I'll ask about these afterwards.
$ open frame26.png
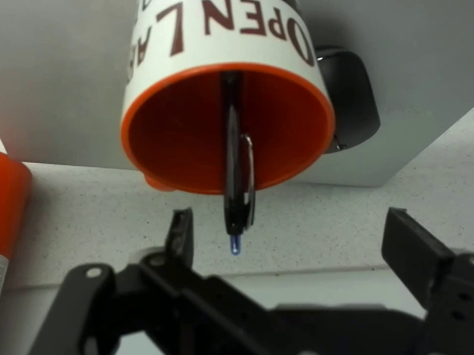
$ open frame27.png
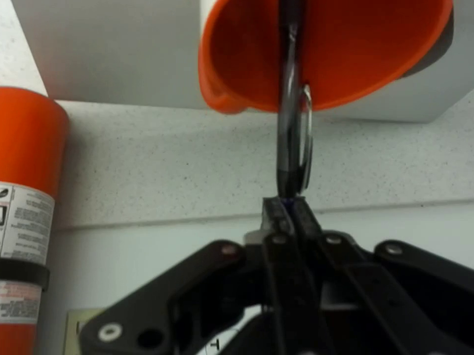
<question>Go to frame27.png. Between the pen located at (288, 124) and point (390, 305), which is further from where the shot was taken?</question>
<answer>The pen located at (288, 124).</answer>
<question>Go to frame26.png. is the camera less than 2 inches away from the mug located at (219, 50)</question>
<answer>Nope.</answer>
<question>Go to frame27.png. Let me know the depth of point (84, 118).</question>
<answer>14.4 inches.</answer>
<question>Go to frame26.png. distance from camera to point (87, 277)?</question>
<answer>4.0 inches.</answer>
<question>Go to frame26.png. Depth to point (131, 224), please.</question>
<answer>14.5 inches.</answer>
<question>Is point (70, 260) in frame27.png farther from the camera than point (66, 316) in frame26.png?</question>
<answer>Yep.</answer>
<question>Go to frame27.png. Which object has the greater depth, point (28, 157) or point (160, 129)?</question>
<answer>Point (160, 129).</answer>
